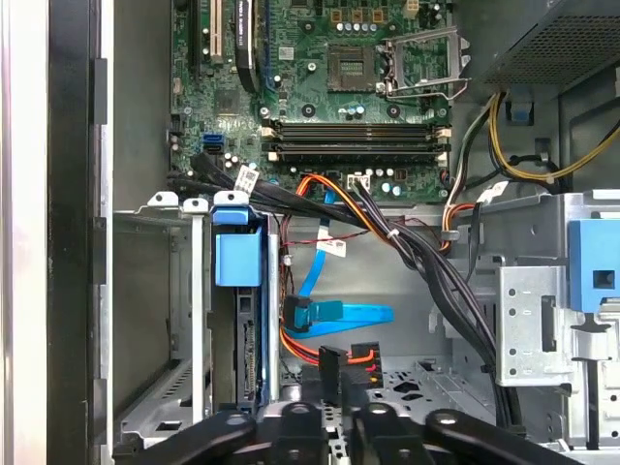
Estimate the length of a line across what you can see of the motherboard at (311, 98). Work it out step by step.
Actual size ≈ 24.3 cm
Opposite edges: (171, 95), (448, 102)
Apparent size = √((448 − 171)² + (102 − 95)²) = 277 px
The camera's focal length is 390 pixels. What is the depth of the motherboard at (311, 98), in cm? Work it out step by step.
Distance = focal length × actual size ÷ apparent size = 390 × 24.3 ÷ 277 = 34.2 cm
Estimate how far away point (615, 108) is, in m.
0.29
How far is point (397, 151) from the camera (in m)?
0.33
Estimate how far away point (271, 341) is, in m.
0.20
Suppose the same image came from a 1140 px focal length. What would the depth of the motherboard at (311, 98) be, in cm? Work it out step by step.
Distance = focal length × actual size ÷ apparent size = 1140 × 24.3 ÷ 277 = 100.0 cm
